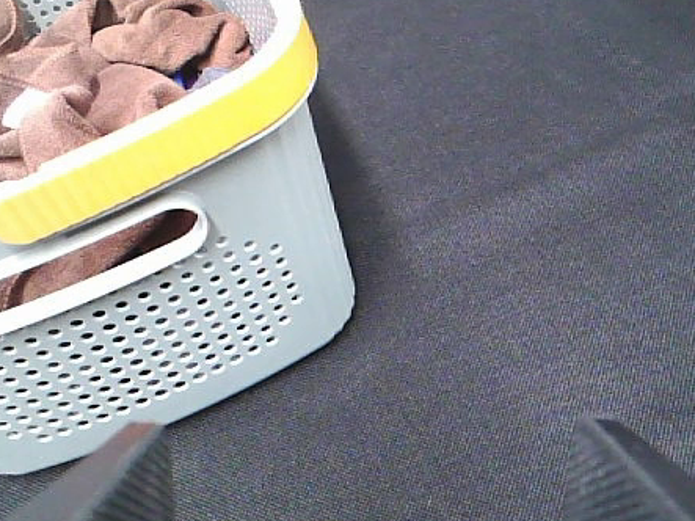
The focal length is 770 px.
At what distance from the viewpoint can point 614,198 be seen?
466 millimetres

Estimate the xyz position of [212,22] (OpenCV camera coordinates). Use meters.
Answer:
(-0.093, -0.164, 0.540)

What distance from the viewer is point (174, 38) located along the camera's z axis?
0.534 m

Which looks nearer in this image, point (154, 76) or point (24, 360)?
point (24, 360)

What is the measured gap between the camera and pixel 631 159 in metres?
0.484

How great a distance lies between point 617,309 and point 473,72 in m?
0.232

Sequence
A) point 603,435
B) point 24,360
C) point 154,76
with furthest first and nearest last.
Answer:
point 154,76, point 24,360, point 603,435

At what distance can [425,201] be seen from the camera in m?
0.499

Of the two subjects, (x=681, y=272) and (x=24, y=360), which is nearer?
(x=24, y=360)

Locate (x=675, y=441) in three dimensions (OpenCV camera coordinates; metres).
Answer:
(0.156, 0.086, 0.365)

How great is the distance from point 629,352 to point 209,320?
21.5 centimetres

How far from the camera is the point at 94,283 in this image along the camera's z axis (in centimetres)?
33.1

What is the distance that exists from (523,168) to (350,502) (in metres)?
0.242

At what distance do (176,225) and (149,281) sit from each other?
39 mm

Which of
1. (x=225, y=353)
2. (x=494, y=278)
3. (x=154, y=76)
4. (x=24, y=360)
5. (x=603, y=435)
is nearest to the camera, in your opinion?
(x=603, y=435)

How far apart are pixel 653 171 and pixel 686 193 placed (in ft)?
0.084

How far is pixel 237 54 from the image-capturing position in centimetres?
54.7

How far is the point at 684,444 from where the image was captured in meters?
0.363

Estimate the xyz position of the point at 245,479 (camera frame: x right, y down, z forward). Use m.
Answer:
(-0.052, 0.113, 0.399)

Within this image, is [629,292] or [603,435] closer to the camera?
[603,435]

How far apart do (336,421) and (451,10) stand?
37.1 centimetres

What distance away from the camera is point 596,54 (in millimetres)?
555

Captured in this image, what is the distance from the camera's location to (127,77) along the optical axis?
513mm
